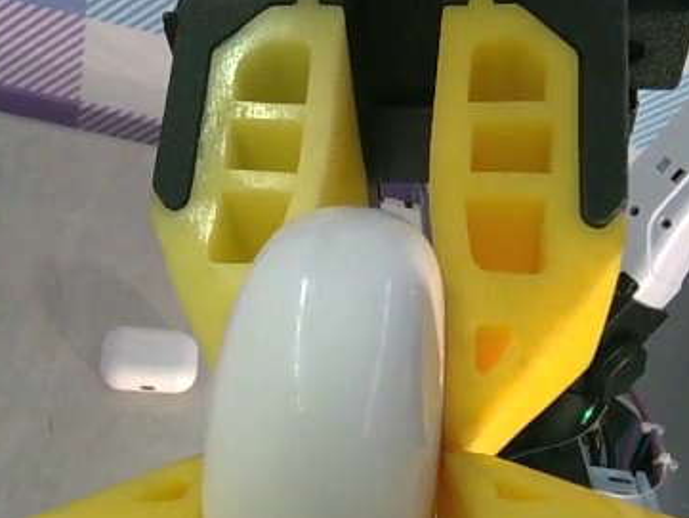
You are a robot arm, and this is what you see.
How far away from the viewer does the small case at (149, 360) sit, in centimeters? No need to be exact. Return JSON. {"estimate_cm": 47}
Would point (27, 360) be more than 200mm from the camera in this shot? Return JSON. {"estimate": true}
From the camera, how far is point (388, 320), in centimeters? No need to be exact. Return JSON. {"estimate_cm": 7}
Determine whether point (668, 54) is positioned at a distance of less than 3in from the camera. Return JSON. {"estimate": false}
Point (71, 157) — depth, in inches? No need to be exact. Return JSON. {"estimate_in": 25}
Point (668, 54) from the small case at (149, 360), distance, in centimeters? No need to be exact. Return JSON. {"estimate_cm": 39}
